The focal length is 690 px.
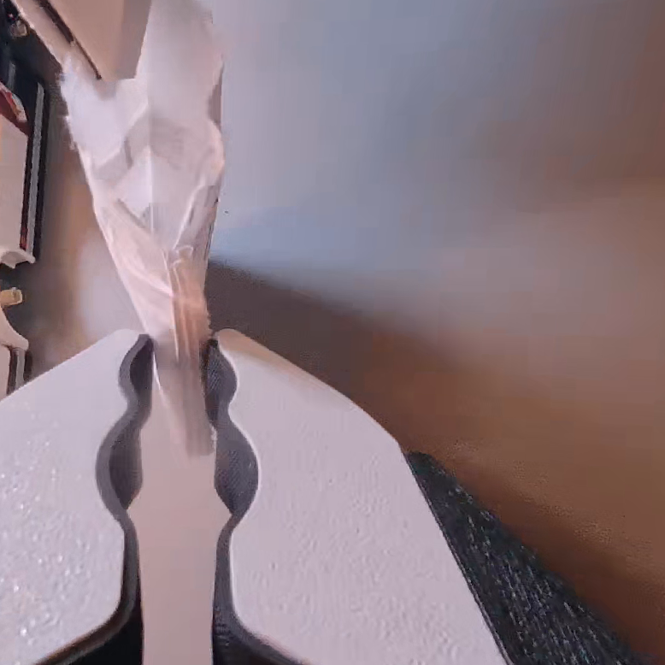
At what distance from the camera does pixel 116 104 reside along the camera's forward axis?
4.98 inches

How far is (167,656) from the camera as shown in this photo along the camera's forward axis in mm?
153

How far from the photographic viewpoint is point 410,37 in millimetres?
195

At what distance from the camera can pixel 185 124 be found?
0.13 meters

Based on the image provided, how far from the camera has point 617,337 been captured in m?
0.16

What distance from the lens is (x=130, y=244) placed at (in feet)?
0.40

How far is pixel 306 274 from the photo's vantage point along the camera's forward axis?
0.18m
